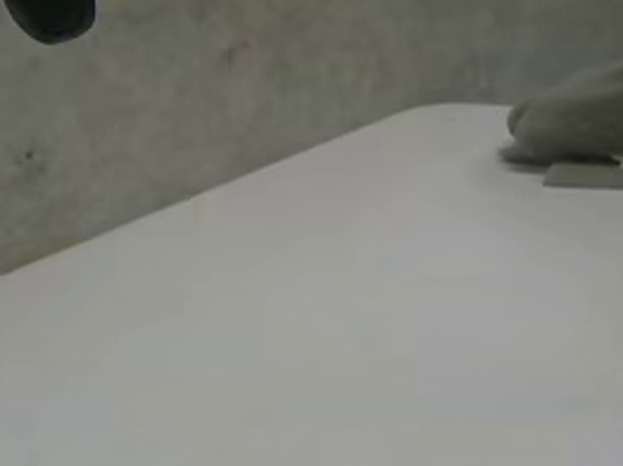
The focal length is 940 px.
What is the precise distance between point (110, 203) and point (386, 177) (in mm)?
223

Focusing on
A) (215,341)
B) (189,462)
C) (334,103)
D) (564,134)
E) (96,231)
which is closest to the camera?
(189,462)

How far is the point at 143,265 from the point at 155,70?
0.645ft

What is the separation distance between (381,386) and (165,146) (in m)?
0.422

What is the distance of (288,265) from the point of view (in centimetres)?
60.9

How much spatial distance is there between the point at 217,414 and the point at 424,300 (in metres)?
0.138

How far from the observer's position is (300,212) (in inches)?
27.98

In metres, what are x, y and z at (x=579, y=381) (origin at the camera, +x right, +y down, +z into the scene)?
(0.119, 0.067, 0.405)

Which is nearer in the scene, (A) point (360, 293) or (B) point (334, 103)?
(A) point (360, 293)

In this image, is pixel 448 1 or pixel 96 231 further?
pixel 448 1

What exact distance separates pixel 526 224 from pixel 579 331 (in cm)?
15.7

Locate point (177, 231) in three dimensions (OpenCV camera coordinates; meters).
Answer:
(-0.101, 0.000, 0.734)

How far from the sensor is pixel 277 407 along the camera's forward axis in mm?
439

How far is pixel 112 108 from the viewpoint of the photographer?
30.13 inches

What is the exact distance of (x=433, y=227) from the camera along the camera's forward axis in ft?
2.044

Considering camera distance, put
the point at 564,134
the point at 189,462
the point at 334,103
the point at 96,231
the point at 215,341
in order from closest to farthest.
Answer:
the point at 189,462 < the point at 215,341 < the point at 564,134 < the point at 96,231 < the point at 334,103

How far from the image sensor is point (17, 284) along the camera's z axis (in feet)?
2.254

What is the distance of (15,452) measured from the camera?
1.476ft

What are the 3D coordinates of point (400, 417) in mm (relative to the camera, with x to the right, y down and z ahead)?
(40, 81, 408)

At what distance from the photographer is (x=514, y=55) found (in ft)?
3.647

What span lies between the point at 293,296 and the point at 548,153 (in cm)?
23.5

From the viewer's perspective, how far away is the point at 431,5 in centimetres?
99.8

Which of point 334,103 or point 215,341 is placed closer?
point 215,341
